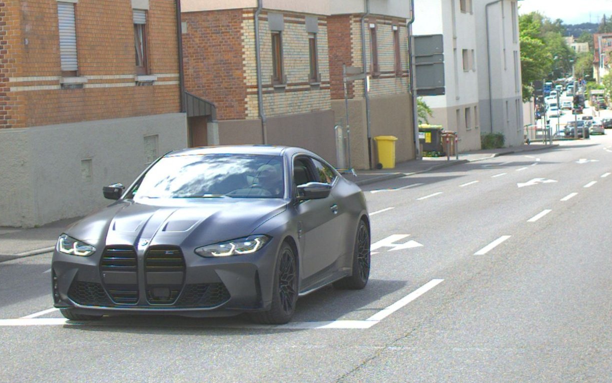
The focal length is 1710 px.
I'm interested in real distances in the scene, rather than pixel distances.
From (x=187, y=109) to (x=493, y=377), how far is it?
83.9ft

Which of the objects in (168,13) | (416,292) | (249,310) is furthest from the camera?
(168,13)

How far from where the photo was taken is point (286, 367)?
11.3 metres

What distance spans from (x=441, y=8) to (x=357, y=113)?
22245mm

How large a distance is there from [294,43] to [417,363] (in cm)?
3447

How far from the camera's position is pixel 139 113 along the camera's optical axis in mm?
33010

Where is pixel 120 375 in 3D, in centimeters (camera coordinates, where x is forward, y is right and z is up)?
(1095, -119, -117)

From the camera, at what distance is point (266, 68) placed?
4284 cm

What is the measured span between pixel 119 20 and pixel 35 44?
4096mm

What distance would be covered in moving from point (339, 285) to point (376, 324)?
150cm

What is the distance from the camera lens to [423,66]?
64.2 m

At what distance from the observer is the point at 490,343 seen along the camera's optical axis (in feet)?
40.8

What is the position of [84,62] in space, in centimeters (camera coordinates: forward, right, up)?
(3040, -396, 227)

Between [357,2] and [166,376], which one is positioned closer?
[166,376]

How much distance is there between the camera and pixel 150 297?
13.1m

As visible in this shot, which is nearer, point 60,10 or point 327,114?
point 60,10

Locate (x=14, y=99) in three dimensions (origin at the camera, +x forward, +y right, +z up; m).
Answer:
(28.32, -4.84, 1.51)

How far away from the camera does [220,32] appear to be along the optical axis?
43054 millimetres

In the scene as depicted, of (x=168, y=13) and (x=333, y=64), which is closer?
(x=168, y=13)

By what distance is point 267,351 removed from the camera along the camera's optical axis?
12.1 metres

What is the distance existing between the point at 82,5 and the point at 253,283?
59.2 feet

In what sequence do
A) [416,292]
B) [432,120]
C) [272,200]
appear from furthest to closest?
[432,120] → [416,292] → [272,200]

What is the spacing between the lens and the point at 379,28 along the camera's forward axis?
183 feet
